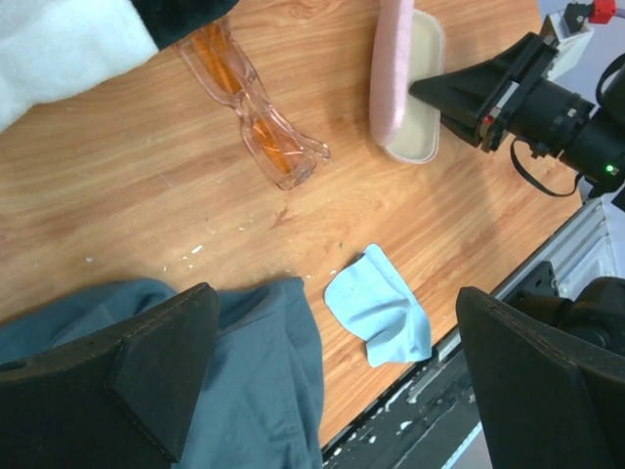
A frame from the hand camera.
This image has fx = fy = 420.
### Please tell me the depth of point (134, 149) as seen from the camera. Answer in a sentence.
As far as I can tell, point (134, 149) is 295 mm from the camera.

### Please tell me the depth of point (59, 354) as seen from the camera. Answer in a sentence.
As far as I can tell, point (59, 354) is 87 mm from the camera.

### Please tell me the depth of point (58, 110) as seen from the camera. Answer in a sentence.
As far as I can tell, point (58, 110) is 271 mm from the camera.

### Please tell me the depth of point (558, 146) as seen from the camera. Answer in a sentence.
As far as I can tell, point (558, 146) is 368 mm from the camera.

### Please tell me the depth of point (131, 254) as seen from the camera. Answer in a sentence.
As far as I can tell, point (131, 254) is 294 mm from the camera.

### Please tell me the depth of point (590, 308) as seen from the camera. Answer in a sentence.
As far as I can tell, point (590, 308) is 425 mm from the camera.

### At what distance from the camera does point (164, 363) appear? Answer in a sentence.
The z-distance from the camera to point (164, 363) is 108 mm.

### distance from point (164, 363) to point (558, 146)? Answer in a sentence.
Measured in 3D, the distance from point (164, 363) to point (558, 146) is 384 mm.

